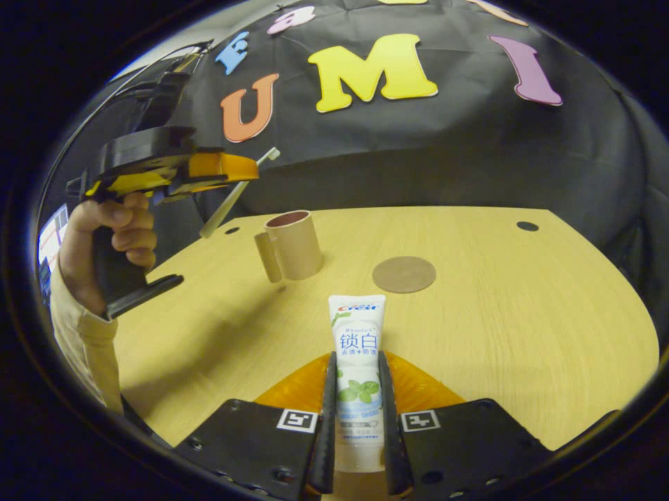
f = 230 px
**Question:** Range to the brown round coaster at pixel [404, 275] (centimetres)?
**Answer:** Close to 30.9 centimetres.

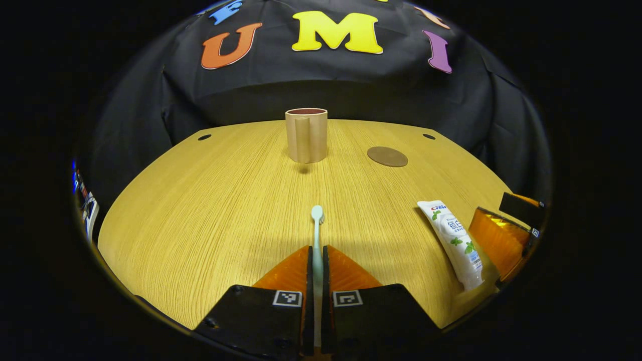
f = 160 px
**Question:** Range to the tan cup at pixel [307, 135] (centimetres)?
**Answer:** Close to 22.1 centimetres.

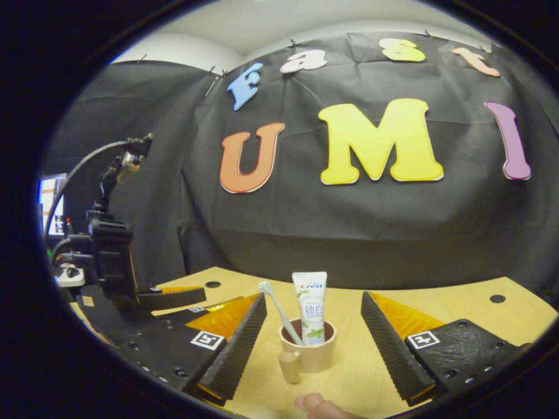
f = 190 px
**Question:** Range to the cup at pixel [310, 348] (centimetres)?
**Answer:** Close to 16.9 centimetres.

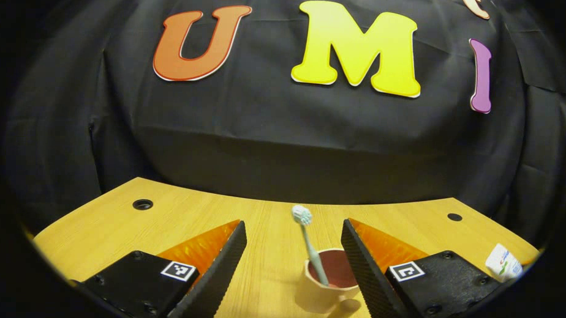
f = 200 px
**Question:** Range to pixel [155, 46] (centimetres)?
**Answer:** Close to 38.0 centimetres.

